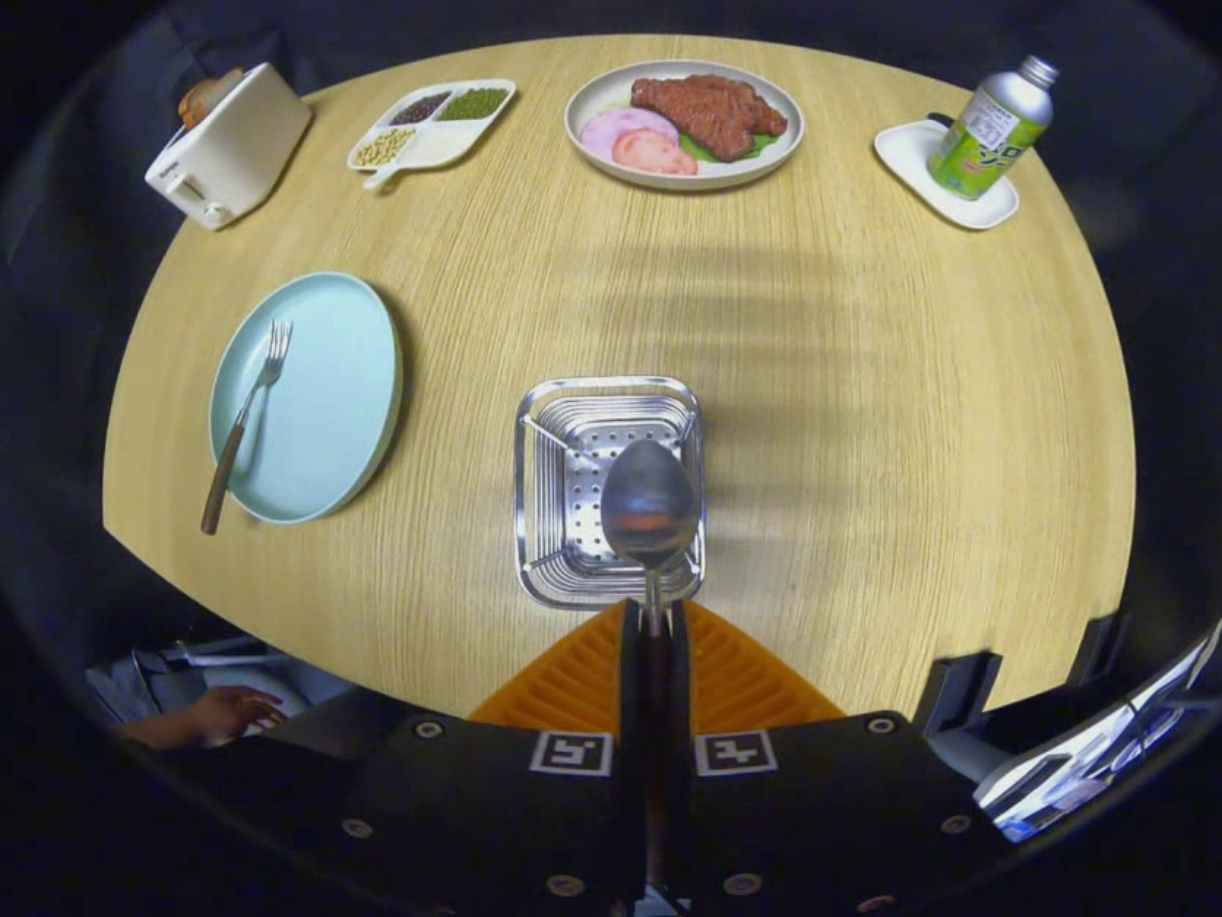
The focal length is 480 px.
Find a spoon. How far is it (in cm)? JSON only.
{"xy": [648, 515], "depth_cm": 14.6}
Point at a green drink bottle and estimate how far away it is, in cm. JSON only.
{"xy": [978, 164], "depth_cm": 27.7}
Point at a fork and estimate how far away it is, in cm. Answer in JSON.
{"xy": [284, 325], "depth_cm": 31.0}
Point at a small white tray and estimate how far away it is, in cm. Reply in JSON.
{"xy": [901, 142], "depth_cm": 34.4}
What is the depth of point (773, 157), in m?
0.333
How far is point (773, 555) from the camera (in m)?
0.275
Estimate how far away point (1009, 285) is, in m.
0.315
